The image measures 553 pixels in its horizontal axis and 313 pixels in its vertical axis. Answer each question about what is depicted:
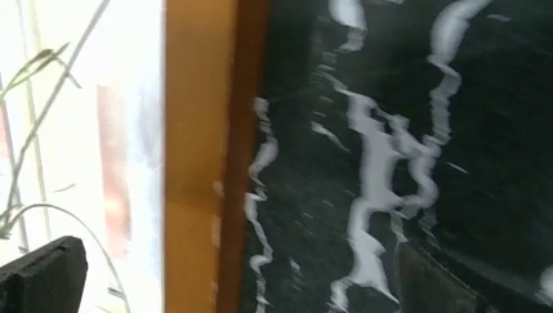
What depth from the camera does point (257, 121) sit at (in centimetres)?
16.5

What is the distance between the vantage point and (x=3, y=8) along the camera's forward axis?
0.581 feet

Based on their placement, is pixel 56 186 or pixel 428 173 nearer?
pixel 428 173

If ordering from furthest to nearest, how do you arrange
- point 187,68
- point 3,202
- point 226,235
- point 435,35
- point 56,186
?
point 3,202 → point 56,186 → point 226,235 → point 187,68 → point 435,35

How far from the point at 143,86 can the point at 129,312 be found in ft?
0.319

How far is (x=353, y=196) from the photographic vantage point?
162mm

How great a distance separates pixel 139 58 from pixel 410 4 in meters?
0.077

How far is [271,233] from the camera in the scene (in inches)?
7.13

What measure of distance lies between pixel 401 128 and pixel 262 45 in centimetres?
4.4

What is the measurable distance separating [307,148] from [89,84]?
0.235 feet

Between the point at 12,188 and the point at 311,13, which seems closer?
the point at 311,13

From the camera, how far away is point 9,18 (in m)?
0.178

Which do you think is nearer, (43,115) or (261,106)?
(261,106)

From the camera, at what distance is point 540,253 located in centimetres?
14.6

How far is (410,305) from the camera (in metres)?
0.135

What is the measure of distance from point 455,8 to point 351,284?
90mm

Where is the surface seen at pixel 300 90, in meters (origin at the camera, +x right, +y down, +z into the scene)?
(0.007, -0.018, 0.155)

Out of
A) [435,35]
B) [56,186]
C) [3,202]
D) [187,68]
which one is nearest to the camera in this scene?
[435,35]

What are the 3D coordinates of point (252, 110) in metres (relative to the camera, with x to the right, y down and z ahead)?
(-0.007, -0.013, 0.164)

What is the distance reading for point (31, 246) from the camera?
0.738ft

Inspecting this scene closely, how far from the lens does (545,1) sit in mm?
122

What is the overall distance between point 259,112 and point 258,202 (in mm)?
31

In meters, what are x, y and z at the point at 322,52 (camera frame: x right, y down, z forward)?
(0.012, -0.027, 0.148)
